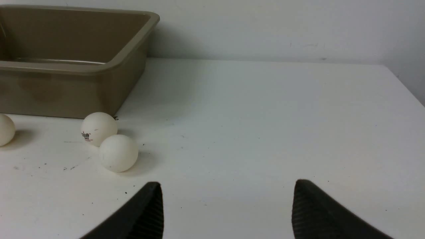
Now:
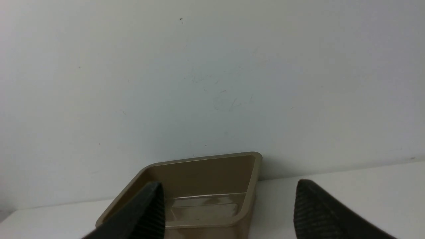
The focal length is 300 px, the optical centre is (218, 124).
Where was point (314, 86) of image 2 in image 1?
out of view
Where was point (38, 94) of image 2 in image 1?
out of view
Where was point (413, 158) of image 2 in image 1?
[321, 60]
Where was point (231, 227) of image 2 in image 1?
[94, 81]
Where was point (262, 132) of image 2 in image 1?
out of view
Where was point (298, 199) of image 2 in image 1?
on the gripper
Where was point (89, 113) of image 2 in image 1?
out of view
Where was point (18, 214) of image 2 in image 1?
out of view
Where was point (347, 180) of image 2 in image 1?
[251, 70]
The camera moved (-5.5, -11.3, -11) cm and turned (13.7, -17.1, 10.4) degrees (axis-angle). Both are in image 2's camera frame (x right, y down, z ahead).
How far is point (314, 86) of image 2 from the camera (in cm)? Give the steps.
In image 1: out of view, so can't triangulate
Depth by eye ≈ 61.7 cm
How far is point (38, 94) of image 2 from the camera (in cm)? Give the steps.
In image 1: out of view, so can't triangulate
Depth by eye ≈ 75.2 cm
